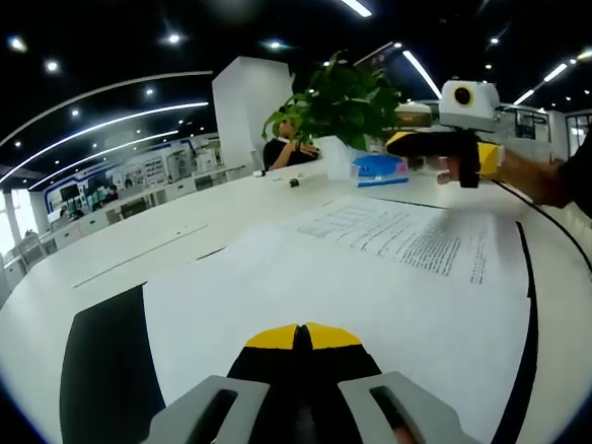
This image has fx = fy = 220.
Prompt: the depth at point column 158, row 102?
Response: Looking through the camera, point column 158, row 102 is about 336.5 cm away.

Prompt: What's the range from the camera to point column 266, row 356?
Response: The z-distance from the camera to point column 266, row 356 is 7.0 cm.

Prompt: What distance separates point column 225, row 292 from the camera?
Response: The image puts point column 225, row 292 at a depth of 17.3 cm.

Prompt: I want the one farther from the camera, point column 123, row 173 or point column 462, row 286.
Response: Comparing point column 123, row 173 with point column 462, row 286, the object at greater depth is point column 123, row 173.

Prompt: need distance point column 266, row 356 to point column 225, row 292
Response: The straight-line distance between point column 266, row 356 and point column 225, row 292 is 11.5 cm.

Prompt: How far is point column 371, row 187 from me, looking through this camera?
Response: The distance from the camera to point column 371, row 187 is 46.7 cm.

